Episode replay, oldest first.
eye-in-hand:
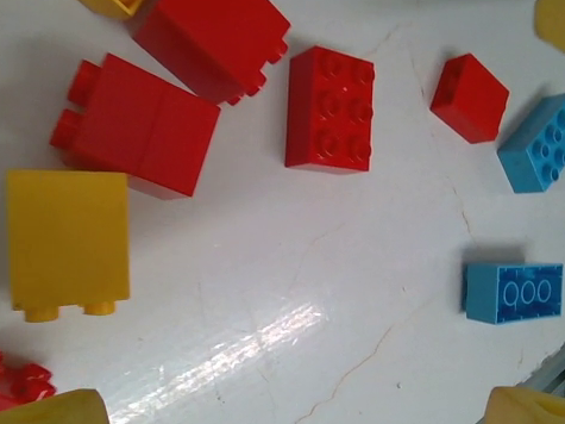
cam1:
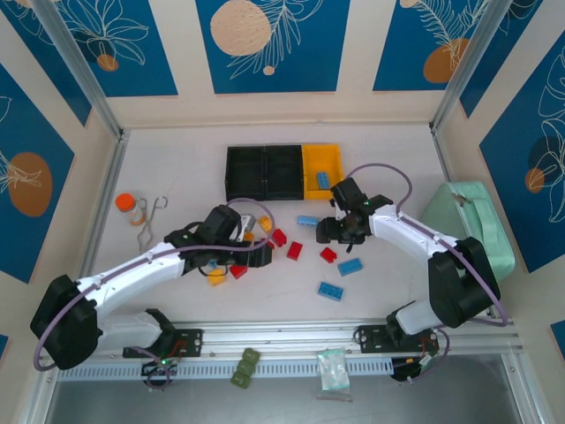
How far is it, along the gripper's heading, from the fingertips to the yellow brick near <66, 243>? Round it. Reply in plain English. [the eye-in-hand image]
Roughly 0.05 meters ahead of the tips.
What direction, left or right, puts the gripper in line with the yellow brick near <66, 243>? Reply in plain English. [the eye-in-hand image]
Left, no doubt.
